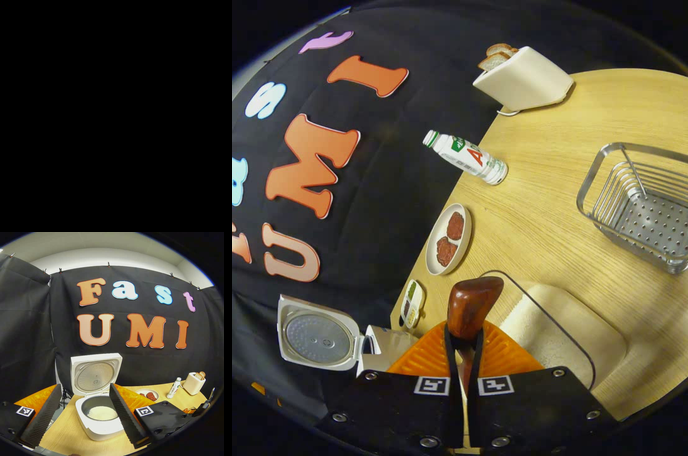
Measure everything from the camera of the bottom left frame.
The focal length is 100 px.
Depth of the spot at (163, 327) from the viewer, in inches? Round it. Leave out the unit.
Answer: 33
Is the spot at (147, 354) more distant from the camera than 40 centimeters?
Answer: yes
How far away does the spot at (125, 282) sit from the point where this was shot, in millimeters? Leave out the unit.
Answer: 779
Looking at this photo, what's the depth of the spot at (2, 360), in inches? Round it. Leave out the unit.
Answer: 12
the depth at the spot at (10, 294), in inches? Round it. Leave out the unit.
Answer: 12
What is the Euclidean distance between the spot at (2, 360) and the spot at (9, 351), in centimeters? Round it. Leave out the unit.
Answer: 8
